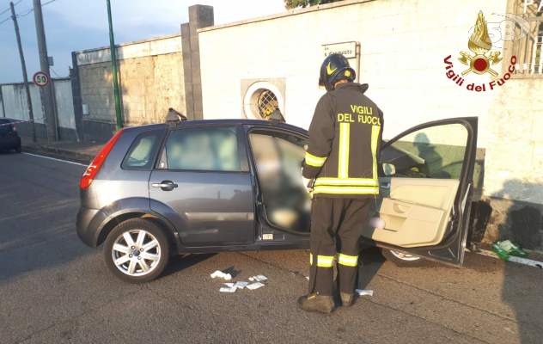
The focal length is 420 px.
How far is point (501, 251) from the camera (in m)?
4.662
